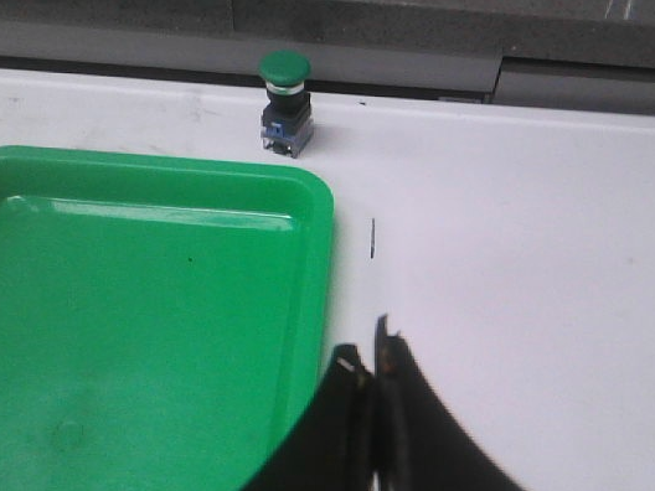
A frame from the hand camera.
Dragging the green tray near 148,289 to the right in the image: away from the centre or toward the centre? Answer: toward the centre
Is a right pan the correct fix for the green tray near 148,289 being off-centre? Answer: no
